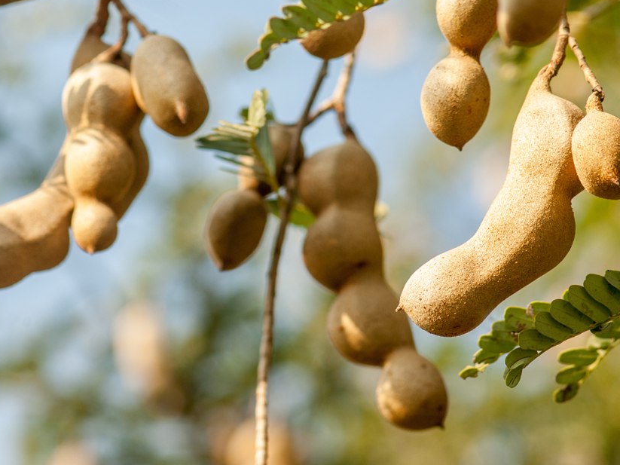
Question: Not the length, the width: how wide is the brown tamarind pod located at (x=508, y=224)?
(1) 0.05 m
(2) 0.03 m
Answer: 2

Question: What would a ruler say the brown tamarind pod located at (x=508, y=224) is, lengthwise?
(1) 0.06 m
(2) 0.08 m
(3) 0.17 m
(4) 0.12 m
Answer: 2

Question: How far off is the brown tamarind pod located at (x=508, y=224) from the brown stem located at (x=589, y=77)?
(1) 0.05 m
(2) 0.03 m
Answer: 1

